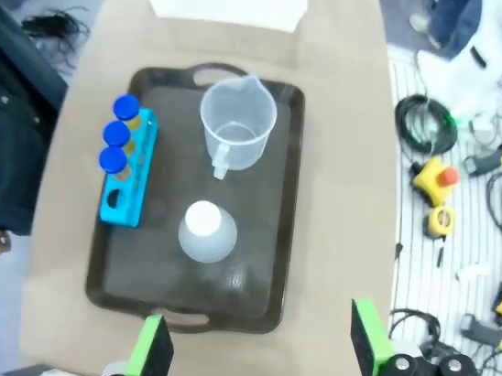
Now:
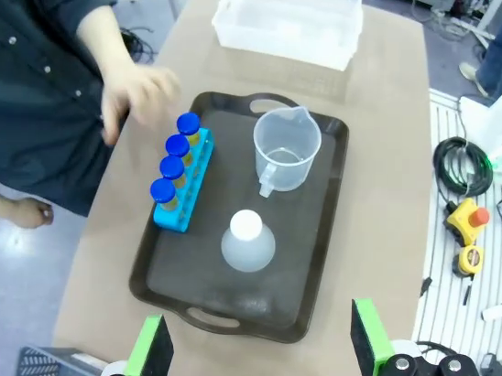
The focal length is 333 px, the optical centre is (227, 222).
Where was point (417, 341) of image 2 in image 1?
[394, 309]
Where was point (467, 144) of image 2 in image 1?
[429, 100]
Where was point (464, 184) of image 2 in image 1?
[428, 142]
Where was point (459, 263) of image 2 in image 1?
[429, 225]
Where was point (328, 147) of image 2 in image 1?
[283, 117]
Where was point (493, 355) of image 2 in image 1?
[471, 315]
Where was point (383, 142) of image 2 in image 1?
[342, 106]
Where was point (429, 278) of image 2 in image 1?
[399, 244]
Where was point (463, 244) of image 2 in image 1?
[431, 205]
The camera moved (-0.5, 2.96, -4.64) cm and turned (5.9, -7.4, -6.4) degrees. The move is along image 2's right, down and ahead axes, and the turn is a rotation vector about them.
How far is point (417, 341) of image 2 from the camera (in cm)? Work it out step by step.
In image 1: (394, 309)
Lens distortion: too large to triangulate
Depth by eye ≈ 58.6 cm
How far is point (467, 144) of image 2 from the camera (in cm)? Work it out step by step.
In image 1: (429, 100)
Lens distortion: too large to triangulate
Depth by eye ≈ 65.2 cm
